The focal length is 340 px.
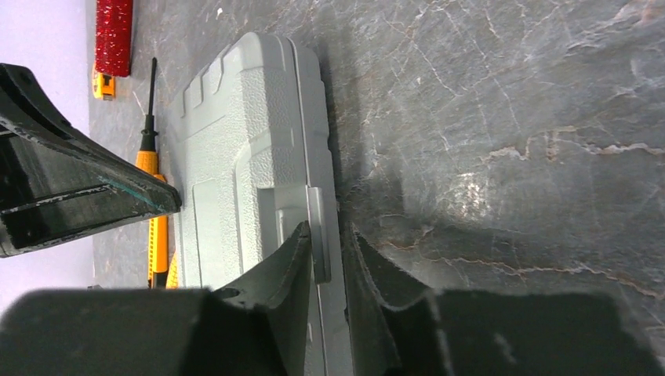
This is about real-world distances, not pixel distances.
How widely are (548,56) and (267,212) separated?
118mm

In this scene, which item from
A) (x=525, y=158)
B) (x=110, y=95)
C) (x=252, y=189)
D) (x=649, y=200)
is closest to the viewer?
(x=649, y=200)

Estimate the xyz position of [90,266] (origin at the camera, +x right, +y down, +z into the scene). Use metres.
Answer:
(-0.550, 0.177, 0.767)

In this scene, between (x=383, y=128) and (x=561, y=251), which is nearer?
(x=561, y=251)

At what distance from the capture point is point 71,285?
747 mm

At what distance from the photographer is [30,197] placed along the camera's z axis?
18.0cm

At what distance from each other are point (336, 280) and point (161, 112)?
0.315 meters

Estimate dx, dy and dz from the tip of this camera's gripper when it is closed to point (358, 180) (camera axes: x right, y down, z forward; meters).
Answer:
(0.015, -0.021, 0.019)

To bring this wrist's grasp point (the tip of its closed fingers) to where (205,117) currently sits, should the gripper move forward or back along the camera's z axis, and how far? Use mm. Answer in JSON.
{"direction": "forward", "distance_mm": 32}

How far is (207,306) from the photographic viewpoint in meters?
0.033

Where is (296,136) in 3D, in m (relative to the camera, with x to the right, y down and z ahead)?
(-0.016, -0.024, 0.155)

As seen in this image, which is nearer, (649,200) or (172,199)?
(649,200)

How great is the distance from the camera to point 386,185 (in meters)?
0.157

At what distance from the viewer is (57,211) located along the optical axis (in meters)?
0.186

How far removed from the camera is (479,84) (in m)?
0.125

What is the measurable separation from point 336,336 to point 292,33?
0.559 feet

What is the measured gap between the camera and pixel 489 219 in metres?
0.123

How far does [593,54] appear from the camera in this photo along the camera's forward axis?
10.0 cm

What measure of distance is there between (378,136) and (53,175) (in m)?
0.175

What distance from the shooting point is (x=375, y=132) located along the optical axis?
0.526 feet

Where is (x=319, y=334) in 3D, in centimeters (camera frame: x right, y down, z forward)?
(-0.5, 6.2, 14.3)

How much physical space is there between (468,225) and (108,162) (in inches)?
7.53

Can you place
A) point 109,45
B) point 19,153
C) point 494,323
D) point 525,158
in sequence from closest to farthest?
1. point 494,323
2. point 525,158
3. point 19,153
4. point 109,45

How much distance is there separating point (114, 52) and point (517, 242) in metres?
0.507

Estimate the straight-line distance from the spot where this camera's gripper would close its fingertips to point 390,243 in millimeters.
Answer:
30

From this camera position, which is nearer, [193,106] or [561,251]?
[561,251]

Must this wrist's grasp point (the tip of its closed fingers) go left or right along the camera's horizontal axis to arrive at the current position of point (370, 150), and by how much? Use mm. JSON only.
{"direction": "right", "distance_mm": 20}
